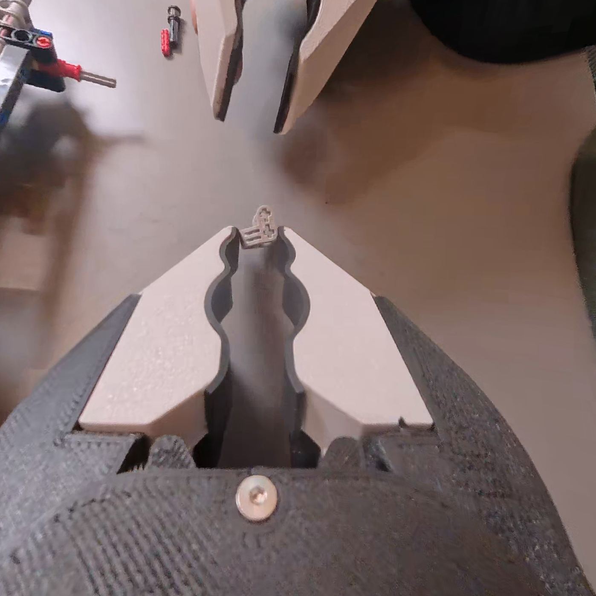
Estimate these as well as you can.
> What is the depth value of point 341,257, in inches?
about 6.7 in
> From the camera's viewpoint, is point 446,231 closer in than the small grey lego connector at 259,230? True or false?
false
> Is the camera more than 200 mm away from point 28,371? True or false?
false
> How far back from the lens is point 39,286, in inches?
about 5.5 in
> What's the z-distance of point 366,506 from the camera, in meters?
about 0.054 m
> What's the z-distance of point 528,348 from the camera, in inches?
about 7.0 in
